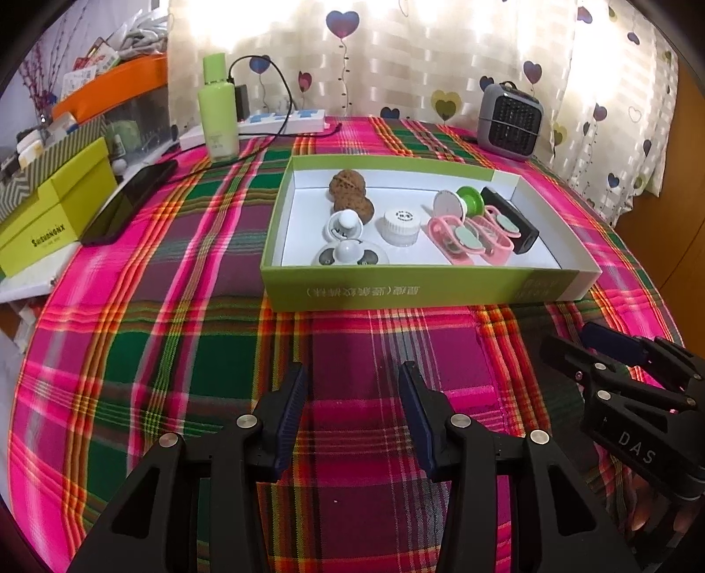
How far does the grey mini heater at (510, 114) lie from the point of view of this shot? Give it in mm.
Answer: 309
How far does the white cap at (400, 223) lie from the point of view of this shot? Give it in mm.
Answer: 176
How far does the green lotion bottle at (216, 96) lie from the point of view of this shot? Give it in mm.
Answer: 225
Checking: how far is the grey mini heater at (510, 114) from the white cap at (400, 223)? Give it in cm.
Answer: 36.3
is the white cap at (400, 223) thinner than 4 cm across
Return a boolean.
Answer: True
